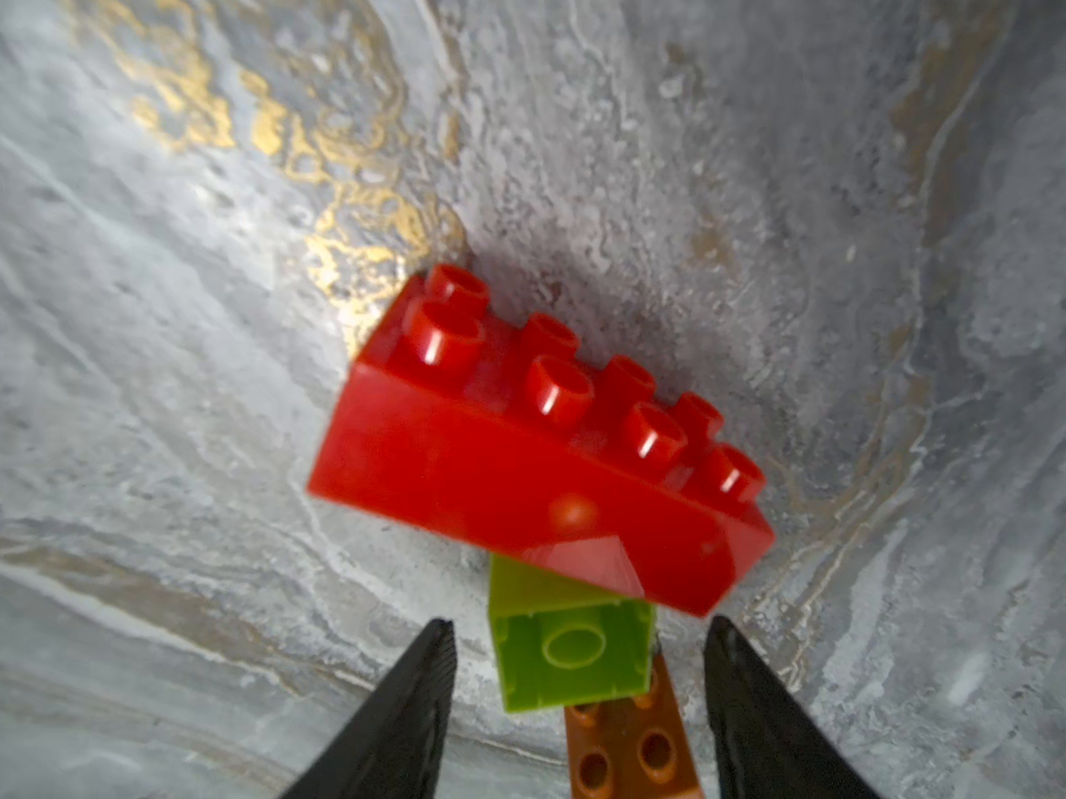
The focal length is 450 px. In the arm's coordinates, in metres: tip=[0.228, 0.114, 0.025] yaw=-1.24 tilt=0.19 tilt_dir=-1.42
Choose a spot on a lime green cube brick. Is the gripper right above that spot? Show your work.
Lime green cube brick: at (572, 634)
Spot straight below the gripper: (586, 646)
Gap right in the picture: about -0.002 m
Gap up in the picture: about 0.005 m
Picture right, in the arm's axes = (cos(yaw), sin(yaw)) = (cos(-1.24), sin(-1.24)) = (0.325, -0.946)
Picture up, in the arm's axes = (-sin(yaw), cos(yaw)) = (0.946, 0.325)
Move = gap right * picture right + gap up * picture up = -0.002 * (0.325, -0.946) + 0.005 * (0.946, 0.325) = (0.004, 0.004) m
Target = tip + move = (0.228, 0.114) + (0.004, 0.004) = (0.232, 0.118) m
Distance to move = sqrt(0.004^2 + 0.004^2) = 0.006 m
Lined up (within 0.02 m)? 0.006 < 0.02, so yes
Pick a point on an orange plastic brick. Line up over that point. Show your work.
Orange plastic brick: at (626, 737)
Spot straight below the gripper: (586, 646)
Gap right in the picture: about 0.011 m
Gap up in the picture: about -0.036 m
Picture right, in the arm's axes = (cos(yaw), sin(yaw)) = (cos(-1.24), sin(-1.24)) = (0.325, -0.946)
Picture up, in the arm's axes = (-sin(yaw), cos(yaw)) = (0.946, 0.325)
Move = gap right * picture right + gap up * picture up = 0.011 * (0.325, -0.946) + (-0.036) * (0.946, 0.325) = (-0.030, -0.022) m
Target = tip + move = (0.228, 0.114) + (-0.030, -0.022) = (0.198, 0.092) m
Distance to move = sqrt((-0.030)^2 + (-0.022)^2) = 0.037 m
Lined up before moving (within 0.02 m)? 0.037 >= 0.02, so no
